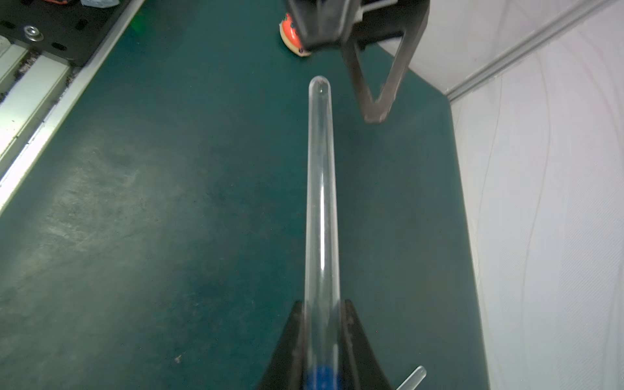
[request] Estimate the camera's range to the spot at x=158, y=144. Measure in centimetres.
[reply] 25.5
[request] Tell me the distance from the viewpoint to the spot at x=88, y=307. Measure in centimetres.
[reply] 19.2
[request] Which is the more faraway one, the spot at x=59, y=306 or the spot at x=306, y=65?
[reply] spot at x=306, y=65
